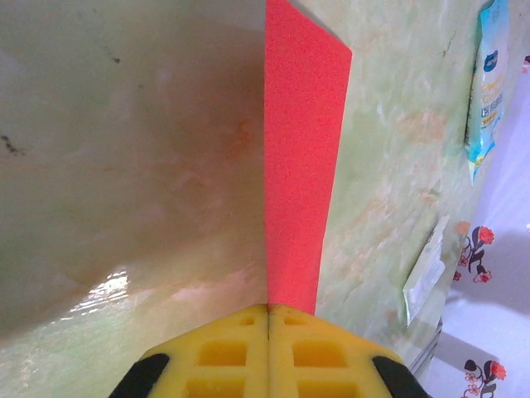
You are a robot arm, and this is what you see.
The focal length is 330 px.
Question: Measured only along the gripper's pointing direction, how far away from the fingertips is the red paper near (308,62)?
Answer: 68 mm

Question: Check: the red paper lies to the left of the end effector?
Answer: no

Question: Does the hand have to go higher or lower in its camera image to point at the red paper?
Answer: up

